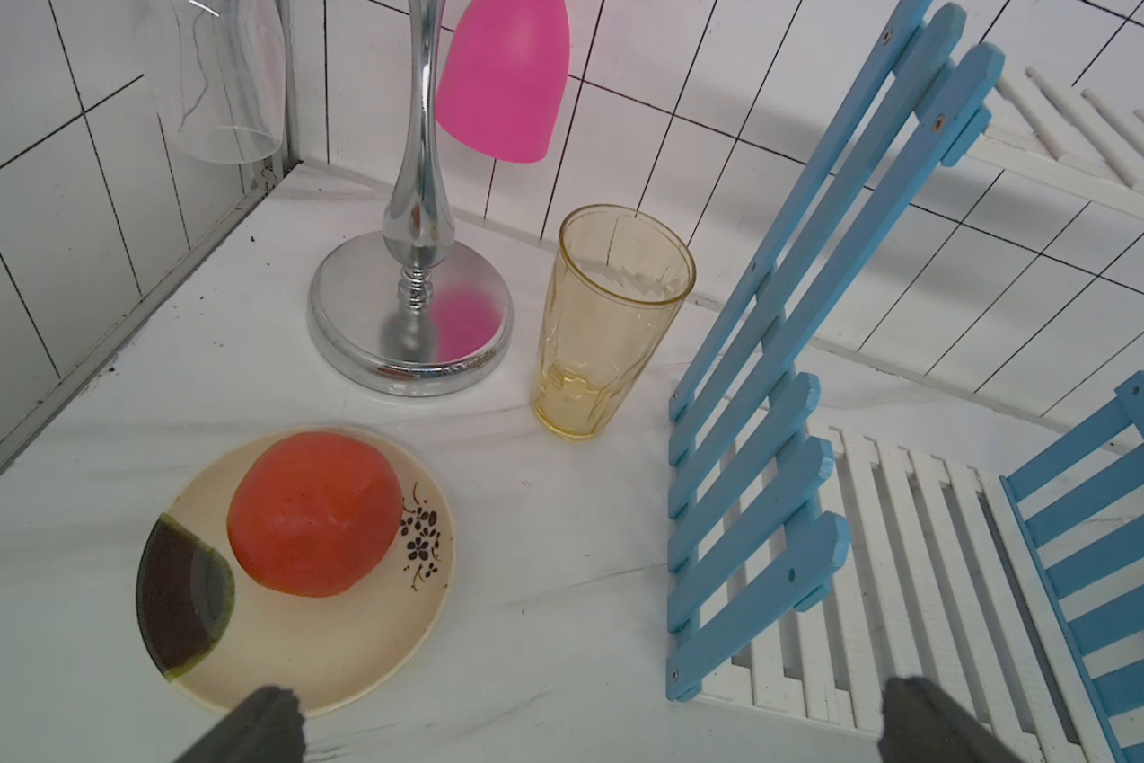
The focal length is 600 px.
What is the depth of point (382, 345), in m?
0.410
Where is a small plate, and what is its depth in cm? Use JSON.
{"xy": [331, 652], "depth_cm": 30.2}
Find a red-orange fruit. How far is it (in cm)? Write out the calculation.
Location: (313, 511)
Endpoints: (243, 478), (386, 549)
Apparent size = √((386 − 243)² + (549 − 478)²) = 160 px
Actual size ≈ 7.6 cm
Distance = focal length × actual size / apparent size = 600 × 7.6 / 160 = 28.5 cm
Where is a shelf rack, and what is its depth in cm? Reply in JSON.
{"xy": [864, 147], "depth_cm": 27.5}
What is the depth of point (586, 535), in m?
0.386
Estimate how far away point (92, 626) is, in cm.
28.7
